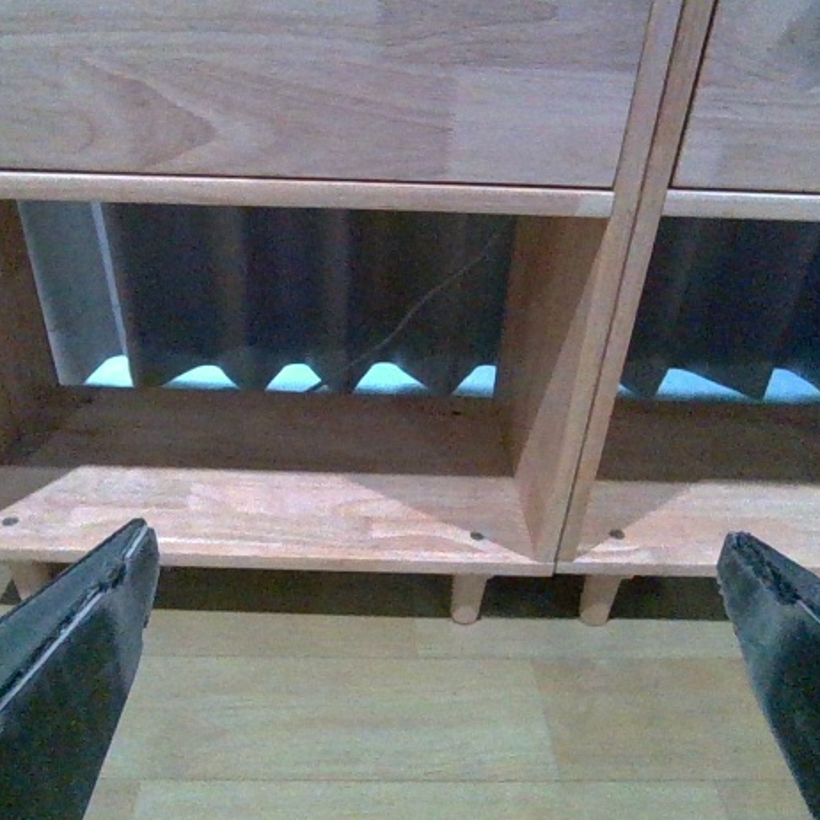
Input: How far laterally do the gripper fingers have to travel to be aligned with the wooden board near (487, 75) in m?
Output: 0.061 meters right
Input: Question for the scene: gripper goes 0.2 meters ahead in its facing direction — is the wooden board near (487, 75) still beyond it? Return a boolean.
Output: true
